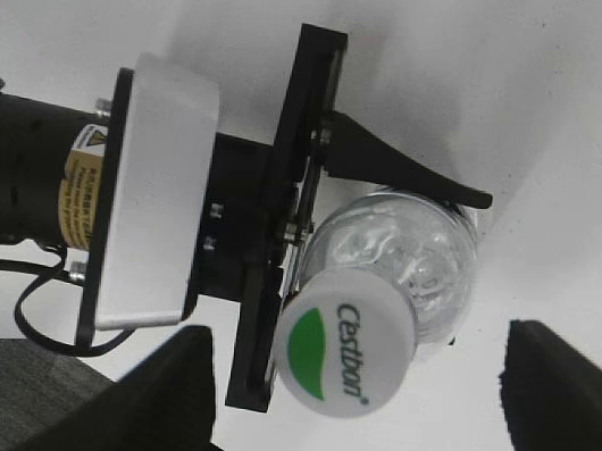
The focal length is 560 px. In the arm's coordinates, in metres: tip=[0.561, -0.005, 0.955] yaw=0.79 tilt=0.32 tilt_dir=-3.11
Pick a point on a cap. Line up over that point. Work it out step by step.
Cap: pixel (339, 356)
Where the gripper would land: (361, 364)
Gap right in the image ≈ -0.005 m
Gap up in the image ≈ 0.001 m
Image right, in the arm's axes = (cos(yaw), sin(yaw)) = (cos(0.79), sin(0.79)) = (0.704, 0.710)
Image up, in the arm's axes = (-sin(yaw), cos(yaw)) = (-0.710, 0.704)
Move = gap right × image right + gap up × image up = -0.005 × (0.704, 0.710) + 0.001 × (-0.710, 0.704) = (-0.004, -0.003) m
Target = tip + move = (0.561, -0.005) + (-0.004, -0.003) = (0.557, -0.008) m
Length of the move = √((-0.004)² + (-0.003)²) = 0.005 m
Already lined up (within 0.02 m)? 0.005 < 0.02, so yes
